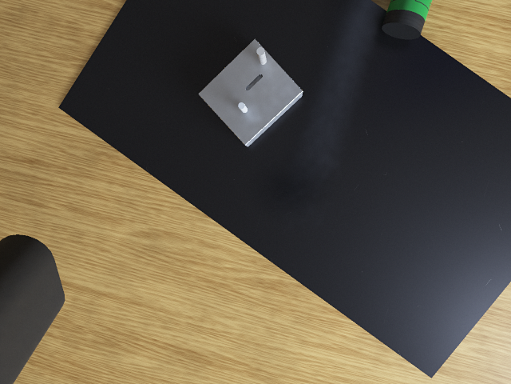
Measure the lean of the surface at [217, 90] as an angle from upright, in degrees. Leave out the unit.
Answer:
90
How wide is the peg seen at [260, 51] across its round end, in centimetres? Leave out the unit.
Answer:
0.9
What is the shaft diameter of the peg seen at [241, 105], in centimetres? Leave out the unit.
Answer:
0.7
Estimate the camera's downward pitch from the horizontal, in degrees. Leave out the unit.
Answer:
84
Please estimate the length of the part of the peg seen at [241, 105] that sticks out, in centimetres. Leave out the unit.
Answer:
3.2
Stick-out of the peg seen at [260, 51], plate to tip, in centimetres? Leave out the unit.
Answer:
3.9
